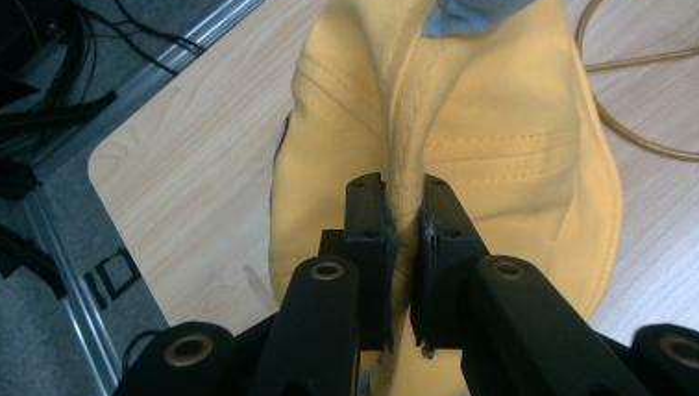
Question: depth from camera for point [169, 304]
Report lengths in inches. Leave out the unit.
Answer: 13.1

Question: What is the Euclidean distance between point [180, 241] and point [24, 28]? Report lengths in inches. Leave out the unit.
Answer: 49.3

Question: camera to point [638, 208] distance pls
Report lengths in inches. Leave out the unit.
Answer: 10.3

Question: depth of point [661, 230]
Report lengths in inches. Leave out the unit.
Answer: 10.1

